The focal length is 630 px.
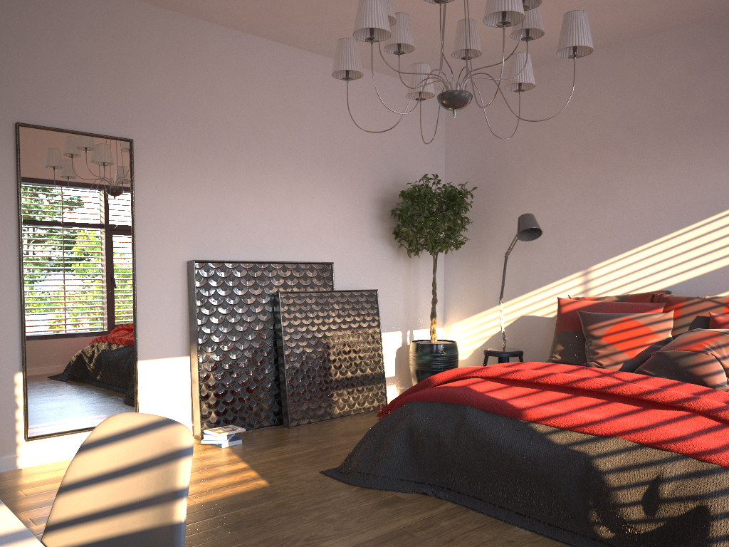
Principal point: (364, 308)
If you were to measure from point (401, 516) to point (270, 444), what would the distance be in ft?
4.97

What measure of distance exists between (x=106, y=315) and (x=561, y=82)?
157 inches

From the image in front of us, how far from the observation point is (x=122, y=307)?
161 inches

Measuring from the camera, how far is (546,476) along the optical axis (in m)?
2.77

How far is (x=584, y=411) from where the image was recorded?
9.61 ft

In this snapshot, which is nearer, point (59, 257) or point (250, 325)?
point (59, 257)

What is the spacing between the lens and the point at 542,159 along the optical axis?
5384 mm

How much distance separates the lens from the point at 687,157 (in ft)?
14.8

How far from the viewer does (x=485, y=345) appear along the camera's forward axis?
19.4ft

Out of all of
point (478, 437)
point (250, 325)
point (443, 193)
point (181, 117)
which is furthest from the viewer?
point (443, 193)

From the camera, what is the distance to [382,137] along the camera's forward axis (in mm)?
5600

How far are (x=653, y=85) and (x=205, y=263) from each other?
139 inches

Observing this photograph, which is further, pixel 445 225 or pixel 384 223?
pixel 384 223

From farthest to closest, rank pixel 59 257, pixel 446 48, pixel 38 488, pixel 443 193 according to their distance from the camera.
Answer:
pixel 443 193 → pixel 446 48 → pixel 59 257 → pixel 38 488

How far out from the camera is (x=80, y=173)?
3.88 m

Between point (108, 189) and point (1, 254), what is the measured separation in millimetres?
745

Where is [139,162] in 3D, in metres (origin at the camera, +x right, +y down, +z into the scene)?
(-1.47, -0.95, 4.13)

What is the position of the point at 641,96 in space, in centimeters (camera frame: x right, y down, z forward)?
(209, -160, 475)

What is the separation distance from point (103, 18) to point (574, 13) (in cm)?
286

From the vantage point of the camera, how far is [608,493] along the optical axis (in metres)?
2.57

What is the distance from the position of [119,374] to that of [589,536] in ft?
9.71

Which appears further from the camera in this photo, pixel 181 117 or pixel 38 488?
pixel 181 117

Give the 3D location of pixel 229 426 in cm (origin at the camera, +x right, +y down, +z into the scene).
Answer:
(-93, 82, 433)
